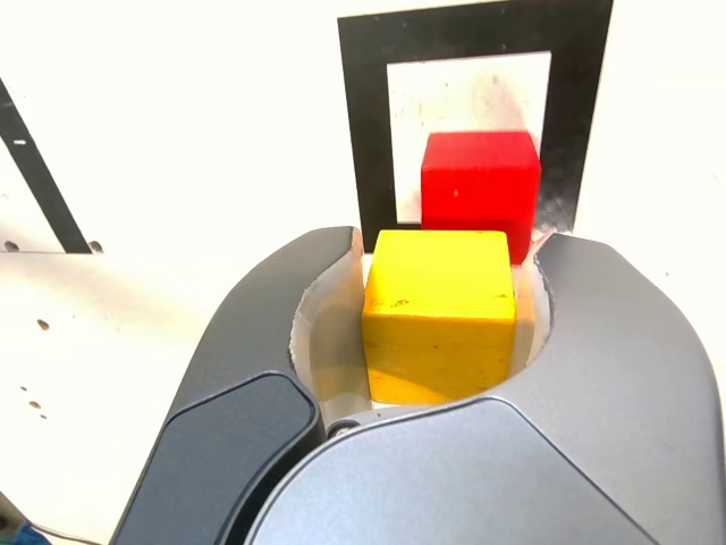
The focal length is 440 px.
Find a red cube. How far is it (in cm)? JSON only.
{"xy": [481, 187], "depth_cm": 15.2}
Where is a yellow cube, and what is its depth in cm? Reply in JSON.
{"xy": [437, 313], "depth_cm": 11.2}
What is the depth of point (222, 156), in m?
0.213
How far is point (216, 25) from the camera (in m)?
0.180
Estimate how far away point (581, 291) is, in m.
0.081
